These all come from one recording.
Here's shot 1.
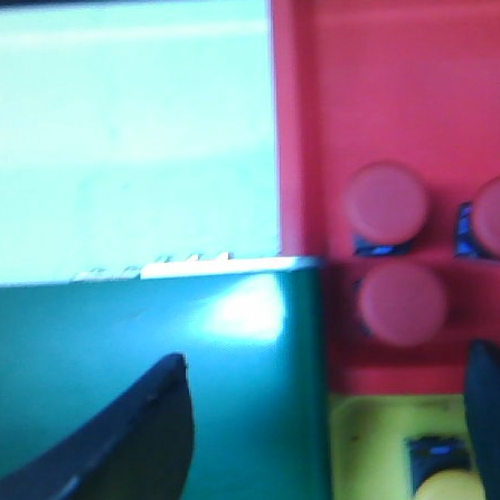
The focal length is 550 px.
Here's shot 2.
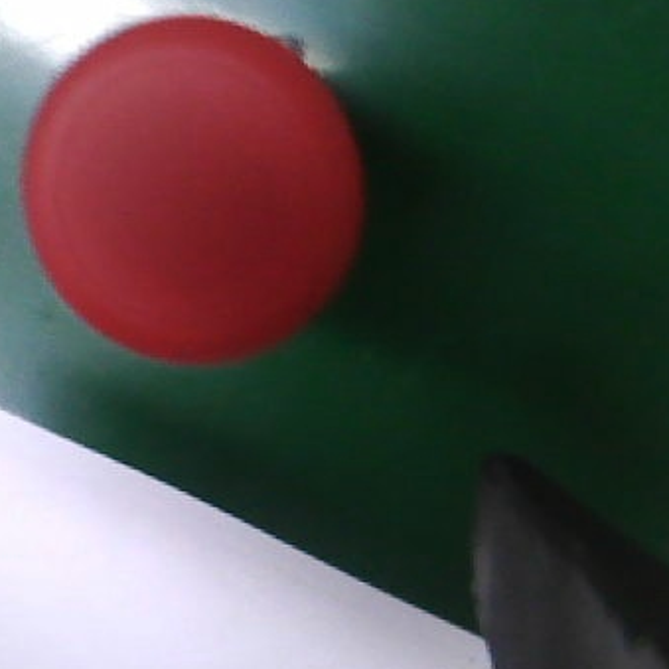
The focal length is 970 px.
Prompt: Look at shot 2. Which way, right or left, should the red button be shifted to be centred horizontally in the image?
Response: Right

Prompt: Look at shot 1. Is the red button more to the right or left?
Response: Right

